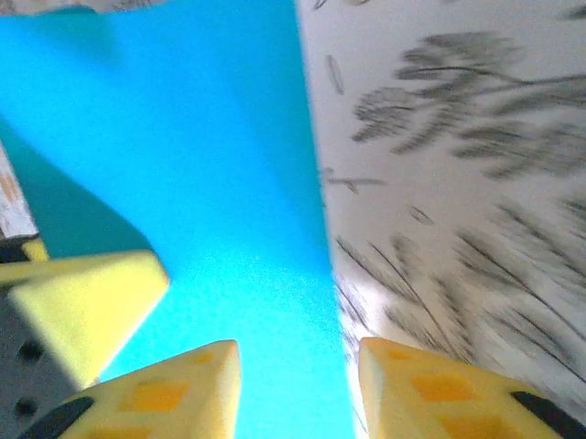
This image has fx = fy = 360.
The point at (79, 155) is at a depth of 11 centimeters.
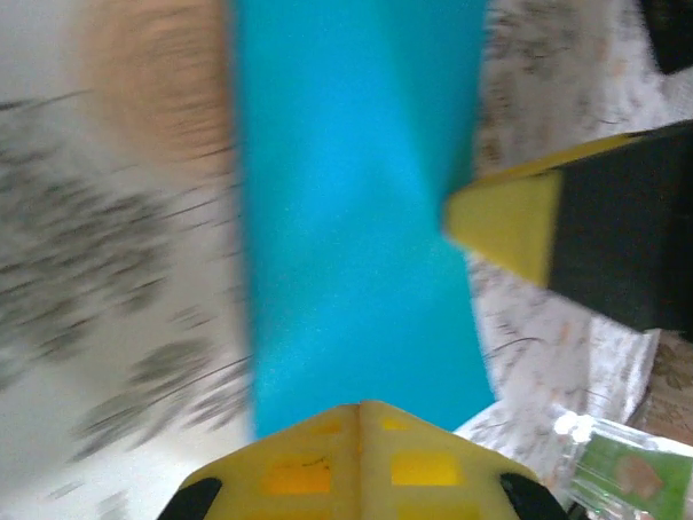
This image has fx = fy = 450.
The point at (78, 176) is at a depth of 8 centimeters.
